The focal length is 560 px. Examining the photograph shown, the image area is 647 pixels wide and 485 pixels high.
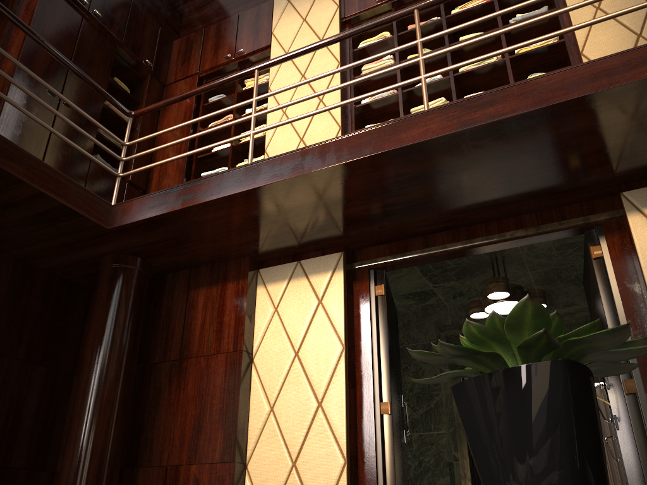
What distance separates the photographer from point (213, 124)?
469cm

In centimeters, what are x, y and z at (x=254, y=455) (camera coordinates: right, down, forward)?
(-37, 116, 304)

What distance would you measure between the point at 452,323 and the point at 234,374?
2041mm

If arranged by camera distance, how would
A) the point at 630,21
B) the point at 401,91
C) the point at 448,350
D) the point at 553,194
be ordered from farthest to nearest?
the point at 401,91 → the point at 630,21 → the point at 553,194 → the point at 448,350

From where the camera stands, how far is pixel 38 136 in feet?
12.1

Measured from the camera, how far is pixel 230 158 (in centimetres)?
431

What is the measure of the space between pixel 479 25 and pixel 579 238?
1676 mm

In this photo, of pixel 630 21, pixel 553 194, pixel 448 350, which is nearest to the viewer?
pixel 448 350

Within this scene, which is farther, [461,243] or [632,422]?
[461,243]

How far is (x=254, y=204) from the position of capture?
298 centimetres

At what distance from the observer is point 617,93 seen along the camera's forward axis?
2.22 meters

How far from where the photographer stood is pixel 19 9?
3.96 m

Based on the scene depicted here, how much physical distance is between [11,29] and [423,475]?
4.31 m

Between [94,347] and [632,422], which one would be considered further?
[94,347]

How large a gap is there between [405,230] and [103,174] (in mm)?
2319

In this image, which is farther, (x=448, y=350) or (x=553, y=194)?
(x=553, y=194)

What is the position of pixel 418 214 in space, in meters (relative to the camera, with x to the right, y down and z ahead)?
(0.52, -0.15, 3.07)

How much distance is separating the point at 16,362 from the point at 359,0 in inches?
137

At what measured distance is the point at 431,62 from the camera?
3.96 meters

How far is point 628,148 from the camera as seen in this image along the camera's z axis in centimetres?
253

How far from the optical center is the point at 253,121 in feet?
10.2

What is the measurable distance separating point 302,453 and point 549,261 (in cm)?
213

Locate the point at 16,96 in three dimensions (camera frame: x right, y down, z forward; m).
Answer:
(-1.96, -0.93, 3.58)
